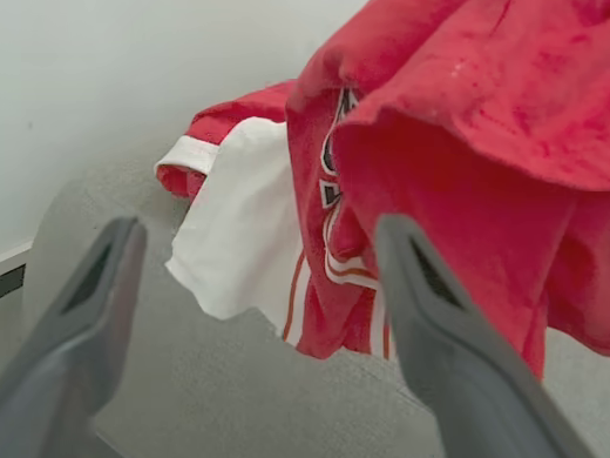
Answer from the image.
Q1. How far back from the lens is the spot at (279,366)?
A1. 42.3 centimetres from the camera.

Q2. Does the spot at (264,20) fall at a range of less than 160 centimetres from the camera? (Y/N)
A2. Y

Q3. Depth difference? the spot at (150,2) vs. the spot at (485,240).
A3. That's about 62.1 centimetres.

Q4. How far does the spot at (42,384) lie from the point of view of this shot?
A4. Roughly 7.1 centimetres from the viewpoint.

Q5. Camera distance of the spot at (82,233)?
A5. Close to 48.8 centimetres.

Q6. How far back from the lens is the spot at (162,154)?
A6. It's 54.6 centimetres away.

